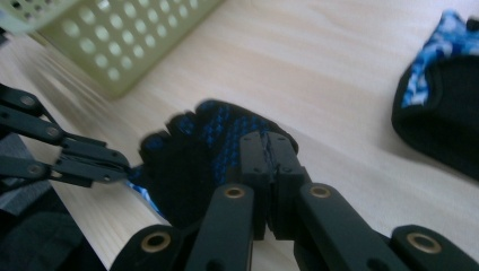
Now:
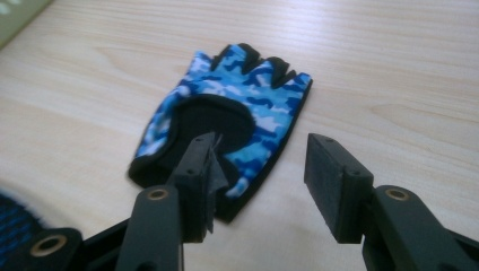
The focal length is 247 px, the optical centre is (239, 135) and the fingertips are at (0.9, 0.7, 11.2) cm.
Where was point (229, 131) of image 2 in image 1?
out of view
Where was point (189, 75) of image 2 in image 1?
[440, 34]
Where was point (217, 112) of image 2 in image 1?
out of view
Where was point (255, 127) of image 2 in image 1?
out of view
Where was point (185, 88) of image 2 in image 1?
[447, 48]
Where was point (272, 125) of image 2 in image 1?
out of view
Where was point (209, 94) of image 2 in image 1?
[476, 54]
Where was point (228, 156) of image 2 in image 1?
out of view
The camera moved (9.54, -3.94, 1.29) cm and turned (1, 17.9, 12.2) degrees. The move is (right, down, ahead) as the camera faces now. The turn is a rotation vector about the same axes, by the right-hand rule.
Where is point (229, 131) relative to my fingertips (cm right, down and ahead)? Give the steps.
Match in image 1: out of view, so can't triangulate
Depth ≈ 15.0 cm
Right of the camera = (x - centre x) * depth / focal length = (229 - 239) * 15.0 / 247 = -0.6 cm
Down from the camera = (y - centre y) * depth / focal length = (131 - 135) * 15.0 / 247 = -0.2 cm
Offset = (right, down, depth) - fingertips = (-0.6, -0.2, 15.0) - (0.9, 0.7, 11.2) = (-1.5, -0.9, 3.8) cm
Between the fingers? no
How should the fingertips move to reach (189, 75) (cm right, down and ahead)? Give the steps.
Match in image 1: (440, 34)
Lens distortion: small
Corrected for the turn = (440, 34) rotated by (-1, -17.9, -12.2) degrees = (315, 28)
Shift in x = 315 - 189 = 126 px
Pixels from centre = 315 - 239 = 76 px
Depth = (focal length * move right - pixels from centre * move ahead) / shift = (247 * 9.54 - 76 * 1.29) / 126 = (2356.38 - 98.04) / 126 = 2258.34 / 126 = 17.9 cm
Right of the camera = (x - centre x) * depth / focal length = (189 - 239) * 17.9 / 247 = -3.6 cm
Down from the camera = (y - centre y) * depth / focal length = (75 - 135) * 17.9 / 247 = -4.3 cm
Offset = (right, down, depth) - fingertips = (-3.6, -4.3, 17.9) - (0.9, 0.7, 11.2) = (-4.5, -5.0, 6.7) cm
Between the fingers? no
